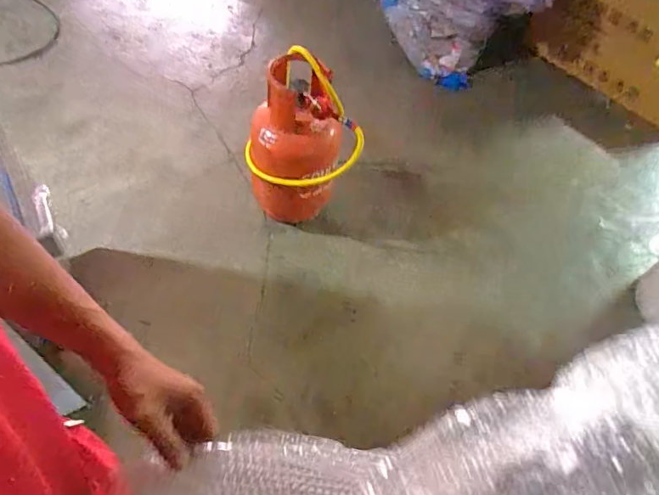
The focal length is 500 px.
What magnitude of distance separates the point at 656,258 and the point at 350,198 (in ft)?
3.65

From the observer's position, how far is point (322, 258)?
173.4 cm

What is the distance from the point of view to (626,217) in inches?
70.20

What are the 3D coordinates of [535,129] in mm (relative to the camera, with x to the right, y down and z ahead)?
(964, -552, 2378)

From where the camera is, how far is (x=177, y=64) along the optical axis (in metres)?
2.14

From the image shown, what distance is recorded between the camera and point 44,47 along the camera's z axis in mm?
2163

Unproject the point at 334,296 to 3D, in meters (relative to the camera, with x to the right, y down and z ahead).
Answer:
(0.014, 0.161, 1.622)

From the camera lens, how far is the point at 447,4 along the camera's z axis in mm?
2019

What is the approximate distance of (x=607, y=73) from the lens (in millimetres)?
2253

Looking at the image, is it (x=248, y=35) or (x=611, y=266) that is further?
(x=248, y=35)

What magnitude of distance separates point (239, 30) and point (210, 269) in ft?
3.78

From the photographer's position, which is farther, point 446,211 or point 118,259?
point 446,211

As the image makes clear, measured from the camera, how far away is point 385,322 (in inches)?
66.41

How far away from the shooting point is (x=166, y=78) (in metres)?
2.10

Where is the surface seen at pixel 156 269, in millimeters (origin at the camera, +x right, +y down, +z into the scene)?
(-583, 75, 1653)

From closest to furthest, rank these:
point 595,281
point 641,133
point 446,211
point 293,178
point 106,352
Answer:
1. point 106,352
2. point 293,178
3. point 595,281
4. point 446,211
5. point 641,133

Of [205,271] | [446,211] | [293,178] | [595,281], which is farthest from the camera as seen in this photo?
[446,211]

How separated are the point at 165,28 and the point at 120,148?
2.190ft

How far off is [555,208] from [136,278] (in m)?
1.58

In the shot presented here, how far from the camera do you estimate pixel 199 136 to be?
194.2 cm

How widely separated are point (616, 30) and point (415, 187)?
3.676 feet

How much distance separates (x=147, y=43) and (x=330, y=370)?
1.64 m

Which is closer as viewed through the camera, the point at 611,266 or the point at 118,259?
the point at 118,259
